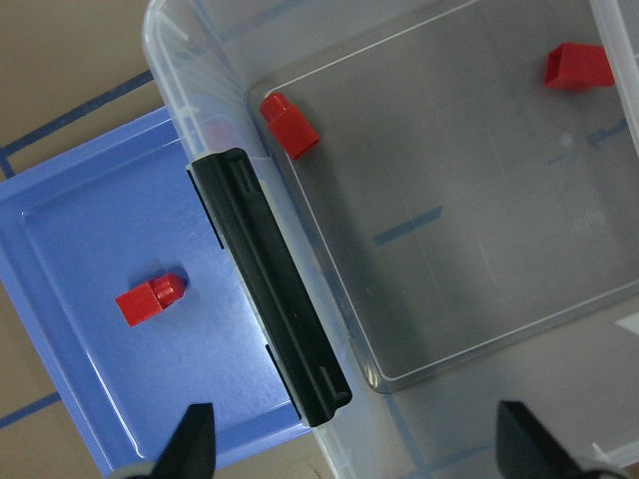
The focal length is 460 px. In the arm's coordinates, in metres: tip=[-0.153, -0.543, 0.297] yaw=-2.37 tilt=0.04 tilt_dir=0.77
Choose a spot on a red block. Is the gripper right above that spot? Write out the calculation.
Red block: at (577, 67)
Where the gripper would land: (345, 268)
Gap right in the picture ≈ 0.206 m
Gap up in the picture ≈ 0.183 m
Picture right, in the arm's axes = (cos(yaw), sin(yaw)) = (cos(-2.37), sin(-2.37)) = (-0.717, -0.697)
Picture up, in the arm's axes = (-sin(yaw), cos(yaw)) = (0.697, -0.717)
Move = gap right × picture right + gap up × picture up = 0.206 × (-0.717, -0.697) + 0.183 × (0.697, -0.717) = (-0.020, -0.275) m
Goal = tip + move = (-0.153, -0.543) + (-0.020, -0.275) = (-0.173, -0.818) m
Length of the move = √((-0.020)² + (-0.275)²) = 0.276 m
Lined up (within 0.02 m)? 0.276 ≥ 0.02, so no
